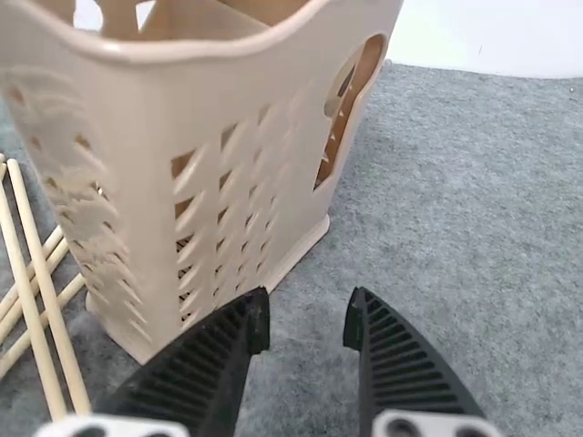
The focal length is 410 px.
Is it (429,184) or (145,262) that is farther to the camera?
(429,184)

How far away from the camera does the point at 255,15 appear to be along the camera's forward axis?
5.72 inches

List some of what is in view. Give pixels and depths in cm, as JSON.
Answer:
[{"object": "basket wall", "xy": [183, 174], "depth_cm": 10.7}]

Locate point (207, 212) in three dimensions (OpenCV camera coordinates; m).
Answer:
(-0.030, -0.002, 0.129)

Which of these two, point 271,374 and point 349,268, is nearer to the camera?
point 271,374

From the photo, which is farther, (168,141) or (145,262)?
(145,262)

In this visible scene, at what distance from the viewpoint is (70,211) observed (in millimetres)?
134

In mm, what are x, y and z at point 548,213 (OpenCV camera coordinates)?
(192, -4, 320)

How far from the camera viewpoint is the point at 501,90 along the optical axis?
1.491 feet

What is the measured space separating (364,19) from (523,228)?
0.225m

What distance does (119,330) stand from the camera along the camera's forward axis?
7.34 inches

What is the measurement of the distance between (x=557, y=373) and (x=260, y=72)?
0.744ft

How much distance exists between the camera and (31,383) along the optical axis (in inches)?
7.05

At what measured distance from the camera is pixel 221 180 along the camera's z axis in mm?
126

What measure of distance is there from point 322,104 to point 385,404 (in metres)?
0.113

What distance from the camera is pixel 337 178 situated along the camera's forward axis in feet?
0.771

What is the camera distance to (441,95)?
1.393ft

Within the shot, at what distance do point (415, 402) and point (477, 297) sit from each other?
19.0cm
